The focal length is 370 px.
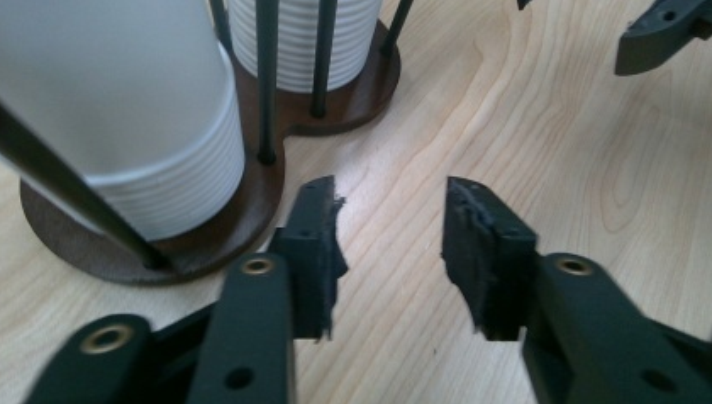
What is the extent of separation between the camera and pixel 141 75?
3.46 inches

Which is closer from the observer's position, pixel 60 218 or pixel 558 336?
pixel 558 336

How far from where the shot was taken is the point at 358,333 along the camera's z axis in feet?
0.516

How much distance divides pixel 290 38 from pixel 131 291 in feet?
0.414

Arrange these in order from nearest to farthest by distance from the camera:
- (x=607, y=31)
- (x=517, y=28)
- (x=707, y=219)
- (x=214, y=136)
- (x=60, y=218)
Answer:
(x=214, y=136), (x=60, y=218), (x=707, y=219), (x=517, y=28), (x=607, y=31)

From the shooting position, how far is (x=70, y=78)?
78mm

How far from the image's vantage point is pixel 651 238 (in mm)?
210

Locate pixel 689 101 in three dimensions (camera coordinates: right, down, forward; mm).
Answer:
(248, -75, 273)

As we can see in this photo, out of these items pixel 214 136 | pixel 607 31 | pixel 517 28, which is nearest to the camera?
pixel 214 136

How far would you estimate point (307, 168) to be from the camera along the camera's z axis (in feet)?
0.617

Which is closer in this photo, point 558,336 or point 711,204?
point 558,336

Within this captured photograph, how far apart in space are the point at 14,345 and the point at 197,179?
0.092 metres

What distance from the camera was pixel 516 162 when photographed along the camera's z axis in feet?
0.709

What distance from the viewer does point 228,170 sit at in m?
0.144

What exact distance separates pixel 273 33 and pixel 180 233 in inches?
3.45

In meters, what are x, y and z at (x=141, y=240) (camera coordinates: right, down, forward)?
(-0.070, 0.013, 0.120)

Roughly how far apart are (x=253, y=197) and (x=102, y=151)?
2.82 inches

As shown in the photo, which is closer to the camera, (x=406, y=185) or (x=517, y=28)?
(x=406, y=185)

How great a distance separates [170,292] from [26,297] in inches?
2.03

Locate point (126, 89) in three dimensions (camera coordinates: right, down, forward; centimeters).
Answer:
(-5.5, -2.7, 8.7)

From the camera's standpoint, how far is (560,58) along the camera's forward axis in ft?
0.876

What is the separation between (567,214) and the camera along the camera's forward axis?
20.6cm

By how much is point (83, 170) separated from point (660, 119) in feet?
1.093
